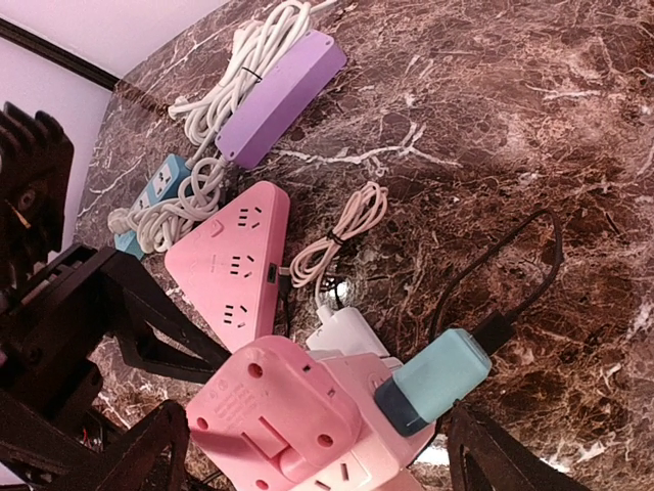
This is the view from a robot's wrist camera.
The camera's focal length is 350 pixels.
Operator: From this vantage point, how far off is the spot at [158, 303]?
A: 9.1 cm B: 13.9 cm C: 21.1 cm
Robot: B
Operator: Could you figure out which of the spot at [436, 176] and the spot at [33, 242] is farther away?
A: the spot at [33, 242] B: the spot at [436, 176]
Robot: B
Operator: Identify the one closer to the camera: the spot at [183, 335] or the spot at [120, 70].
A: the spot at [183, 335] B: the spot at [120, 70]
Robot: A
